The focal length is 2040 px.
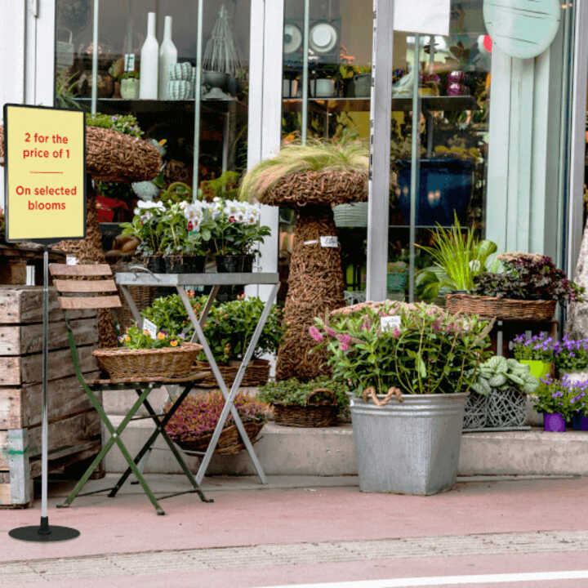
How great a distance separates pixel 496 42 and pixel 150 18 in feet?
9.52

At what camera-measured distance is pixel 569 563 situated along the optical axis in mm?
8195

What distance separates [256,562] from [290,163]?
5800mm

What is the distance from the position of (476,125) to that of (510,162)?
380 millimetres

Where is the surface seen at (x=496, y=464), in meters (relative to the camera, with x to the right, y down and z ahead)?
(1.20, 1.01, 12.12)

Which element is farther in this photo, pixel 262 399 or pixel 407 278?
pixel 407 278

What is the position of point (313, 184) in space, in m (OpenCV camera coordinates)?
(0.13, -0.72, 13.40)

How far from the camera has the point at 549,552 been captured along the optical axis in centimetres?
857

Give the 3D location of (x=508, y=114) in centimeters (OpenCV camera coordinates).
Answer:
(164, -137, 1564)

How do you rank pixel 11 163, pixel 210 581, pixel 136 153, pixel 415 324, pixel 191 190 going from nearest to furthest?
1. pixel 210 581
2. pixel 11 163
3. pixel 415 324
4. pixel 136 153
5. pixel 191 190

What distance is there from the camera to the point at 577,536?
911 cm

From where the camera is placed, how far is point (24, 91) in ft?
55.0

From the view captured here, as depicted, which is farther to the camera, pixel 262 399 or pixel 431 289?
pixel 431 289

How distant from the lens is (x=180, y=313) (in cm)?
1320

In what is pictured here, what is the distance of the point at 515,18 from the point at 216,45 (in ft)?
8.40

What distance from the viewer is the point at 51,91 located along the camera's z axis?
16.8m

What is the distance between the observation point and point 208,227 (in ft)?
36.6

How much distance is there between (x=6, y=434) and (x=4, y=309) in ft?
2.03

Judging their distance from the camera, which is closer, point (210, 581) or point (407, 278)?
point (210, 581)

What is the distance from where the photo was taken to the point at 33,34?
16.7m

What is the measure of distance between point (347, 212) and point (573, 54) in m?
2.06

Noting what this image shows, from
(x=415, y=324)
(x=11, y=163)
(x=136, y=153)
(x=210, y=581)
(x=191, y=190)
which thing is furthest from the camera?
(x=191, y=190)

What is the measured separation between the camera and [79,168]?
952cm
